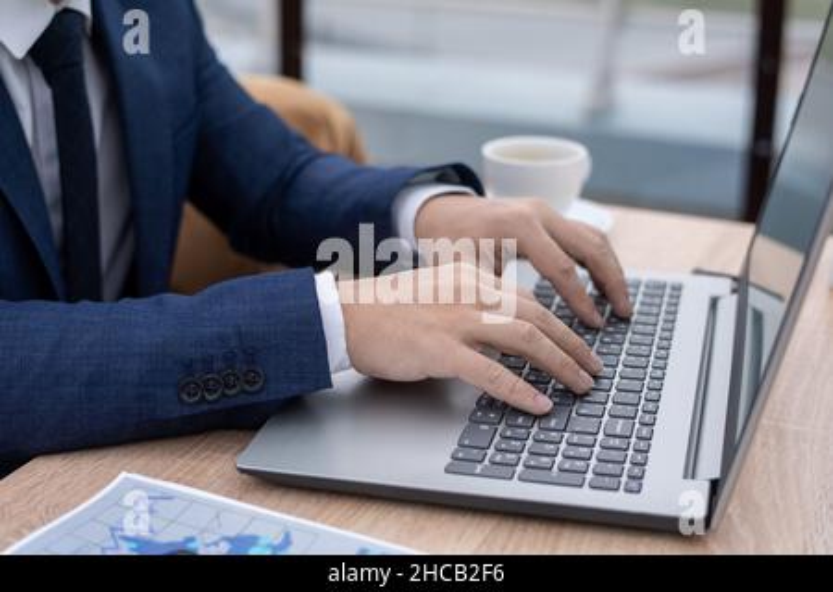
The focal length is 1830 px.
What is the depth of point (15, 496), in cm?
110.1
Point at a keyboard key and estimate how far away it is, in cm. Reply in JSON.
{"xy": [480, 470], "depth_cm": 108.6}
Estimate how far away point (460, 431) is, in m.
1.130
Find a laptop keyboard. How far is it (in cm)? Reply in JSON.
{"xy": [589, 419], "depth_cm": 113.8}
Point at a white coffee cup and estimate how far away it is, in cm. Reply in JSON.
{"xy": [537, 169], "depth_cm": 152.1}
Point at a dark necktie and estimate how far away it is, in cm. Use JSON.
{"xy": [74, 154], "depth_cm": 137.7}
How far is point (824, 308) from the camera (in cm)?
138.6
